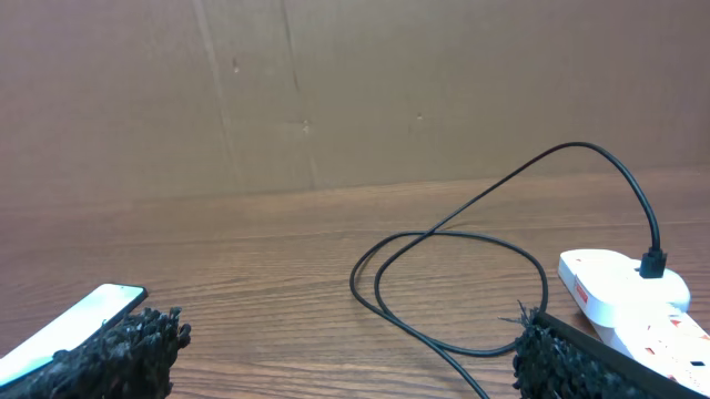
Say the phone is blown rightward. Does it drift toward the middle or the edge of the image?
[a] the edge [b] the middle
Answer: b
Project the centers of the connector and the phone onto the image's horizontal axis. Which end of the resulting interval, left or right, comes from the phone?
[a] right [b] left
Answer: b
